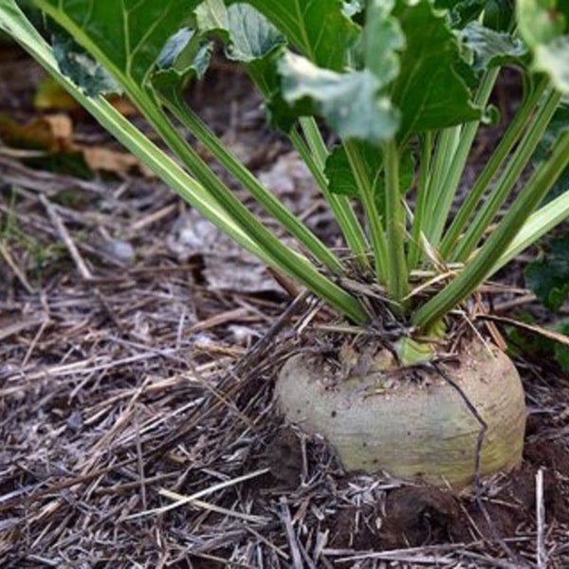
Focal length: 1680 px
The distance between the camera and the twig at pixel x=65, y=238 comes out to 1270 millimetres.
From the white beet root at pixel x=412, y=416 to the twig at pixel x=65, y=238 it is 521 millimetres.
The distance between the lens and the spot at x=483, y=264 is 783 millimetres.
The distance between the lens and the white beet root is 812 millimetres.
